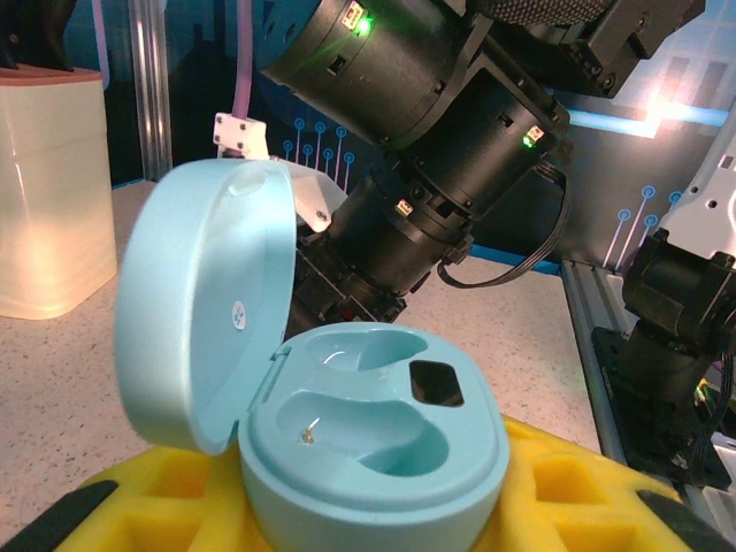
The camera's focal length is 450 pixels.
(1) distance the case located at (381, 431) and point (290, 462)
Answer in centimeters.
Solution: 1.8
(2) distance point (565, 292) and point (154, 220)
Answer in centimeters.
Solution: 63.4
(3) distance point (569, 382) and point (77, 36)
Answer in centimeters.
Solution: 77.9
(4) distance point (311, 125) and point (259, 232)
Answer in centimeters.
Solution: 68.6
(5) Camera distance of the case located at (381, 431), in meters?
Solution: 0.067
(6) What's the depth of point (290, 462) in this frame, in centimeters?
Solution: 5.3
